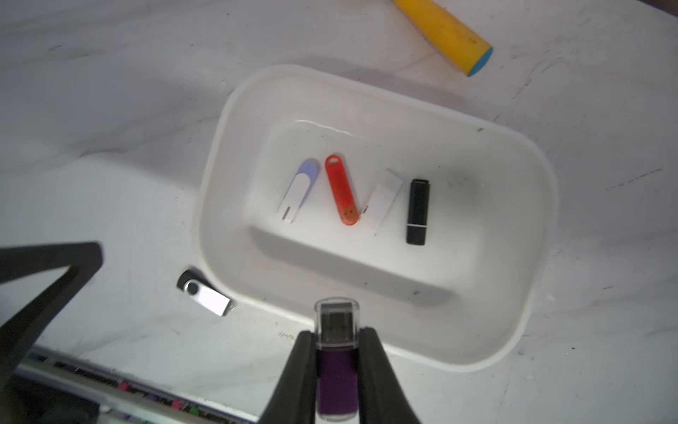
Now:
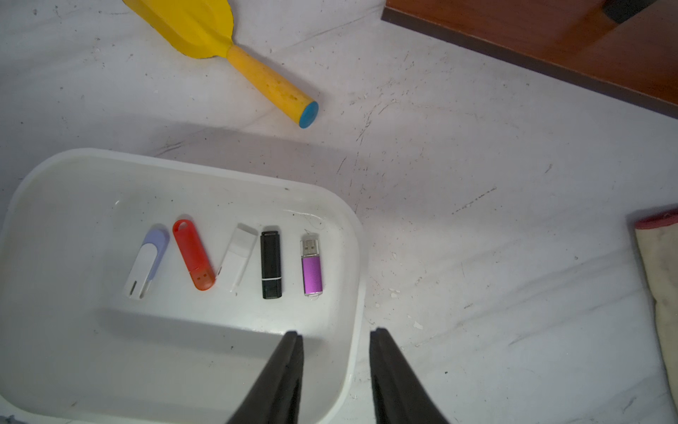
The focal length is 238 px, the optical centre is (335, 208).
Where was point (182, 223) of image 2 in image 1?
[334, 159]
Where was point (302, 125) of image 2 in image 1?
[469, 73]
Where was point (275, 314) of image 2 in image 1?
[413, 260]
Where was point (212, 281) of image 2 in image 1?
[356, 218]
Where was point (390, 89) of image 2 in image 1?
[558, 47]
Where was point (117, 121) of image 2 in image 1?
[277, 51]
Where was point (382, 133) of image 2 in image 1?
[542, 93]
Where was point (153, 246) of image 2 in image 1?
[306, 176]
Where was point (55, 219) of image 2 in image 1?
[241, 134]
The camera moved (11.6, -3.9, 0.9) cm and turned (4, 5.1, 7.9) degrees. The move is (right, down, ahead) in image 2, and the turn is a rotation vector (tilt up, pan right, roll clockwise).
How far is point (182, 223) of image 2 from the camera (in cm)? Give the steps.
In image 1: (334, 159)
Lens distortion: small
Corrected for the turn = (334, 159) rotated by (-4, -5.1, -7.9) degrees = (307, 178)
Disparity in x = 307 - 182 = 125 px
Pixels from centre = 307 - 335 = -28 px
Depth = (focal length * move right - pixels from centre * move ahead) / disparity = (238 * 11.6 - (-28) * 0.9) / 125 = (2760.8 - (-25.2)) / 125 = 2786 / 125 = 22.3 cm
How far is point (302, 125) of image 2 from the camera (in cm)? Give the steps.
In image 1: (469, 73)
Lens distortion: small, but non-square pixels can throw off triangulation
Depth by eye ~ 21.7 cm
